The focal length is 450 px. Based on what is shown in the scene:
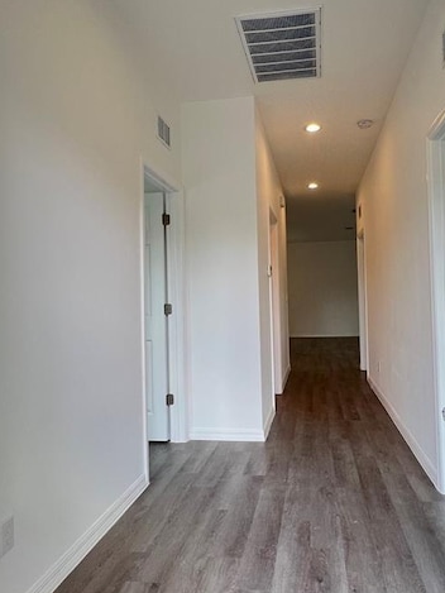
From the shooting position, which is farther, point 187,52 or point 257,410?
point 257,410

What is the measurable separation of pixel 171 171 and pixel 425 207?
1779 mm

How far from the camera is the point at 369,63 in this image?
291cm

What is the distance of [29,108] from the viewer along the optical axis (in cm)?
170

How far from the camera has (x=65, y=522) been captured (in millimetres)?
1871

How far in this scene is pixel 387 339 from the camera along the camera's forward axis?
417 centimetres

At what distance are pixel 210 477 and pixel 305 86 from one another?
2.81 m

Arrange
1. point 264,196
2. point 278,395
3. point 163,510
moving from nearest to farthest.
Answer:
point 163,510 < point 264,196 < point 278,395

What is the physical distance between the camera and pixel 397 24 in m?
2.47

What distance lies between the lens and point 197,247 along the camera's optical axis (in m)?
3.55

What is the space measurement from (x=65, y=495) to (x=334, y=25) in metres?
2.77

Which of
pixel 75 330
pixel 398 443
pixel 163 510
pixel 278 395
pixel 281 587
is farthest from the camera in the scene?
pixel 278 395

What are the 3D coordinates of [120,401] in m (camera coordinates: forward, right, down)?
(2.42, -0.53, 0.56)

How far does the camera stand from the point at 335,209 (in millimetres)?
7514

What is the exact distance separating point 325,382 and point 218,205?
127 inches

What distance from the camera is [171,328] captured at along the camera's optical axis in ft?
11.4

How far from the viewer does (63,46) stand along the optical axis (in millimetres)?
1929

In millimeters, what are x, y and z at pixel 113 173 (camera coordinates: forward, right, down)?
(2363, -559, -639)

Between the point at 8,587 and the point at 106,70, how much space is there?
2258 millimetres

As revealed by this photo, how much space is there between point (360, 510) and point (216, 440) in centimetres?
144

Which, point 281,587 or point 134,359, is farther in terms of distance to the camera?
point 134,359

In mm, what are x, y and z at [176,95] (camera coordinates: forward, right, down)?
(3355, -332, -1504)

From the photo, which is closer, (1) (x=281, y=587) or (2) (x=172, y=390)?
(1) (x=281, y=587)
